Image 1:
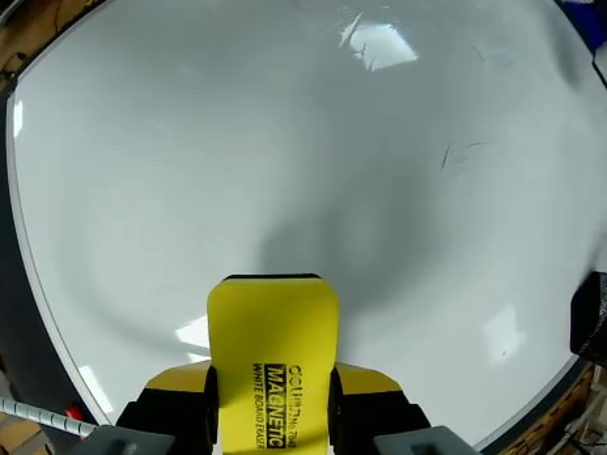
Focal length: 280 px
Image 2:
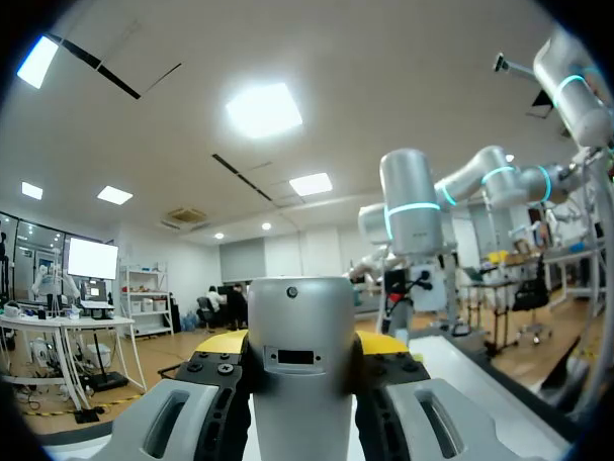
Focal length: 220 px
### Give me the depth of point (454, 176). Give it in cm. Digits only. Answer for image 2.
57.8

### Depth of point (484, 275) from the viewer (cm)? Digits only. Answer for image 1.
16.7

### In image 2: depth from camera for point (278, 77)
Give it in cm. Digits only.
152.1

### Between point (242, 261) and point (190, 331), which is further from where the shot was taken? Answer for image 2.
point (242, 261)

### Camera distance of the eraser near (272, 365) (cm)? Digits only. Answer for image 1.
8.8

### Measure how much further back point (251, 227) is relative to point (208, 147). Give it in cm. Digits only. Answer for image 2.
270.9

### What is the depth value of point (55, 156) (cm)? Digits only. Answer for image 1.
15.7

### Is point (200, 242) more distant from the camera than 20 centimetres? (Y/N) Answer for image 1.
N.

